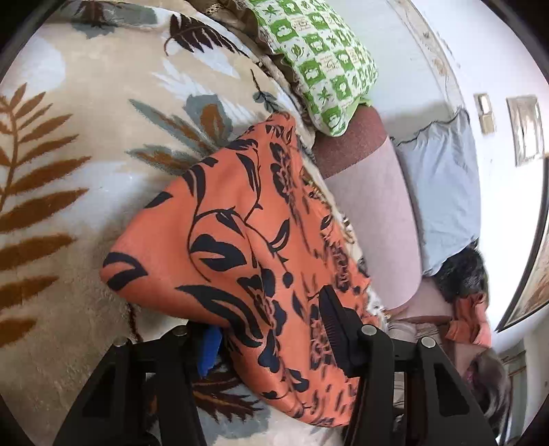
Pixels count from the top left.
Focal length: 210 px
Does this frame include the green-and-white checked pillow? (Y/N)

Y.

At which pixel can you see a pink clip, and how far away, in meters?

Not found.

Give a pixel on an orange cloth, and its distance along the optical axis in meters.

[220, 247], 0.100 meters

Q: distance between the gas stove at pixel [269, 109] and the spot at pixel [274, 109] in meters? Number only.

Not in frame.

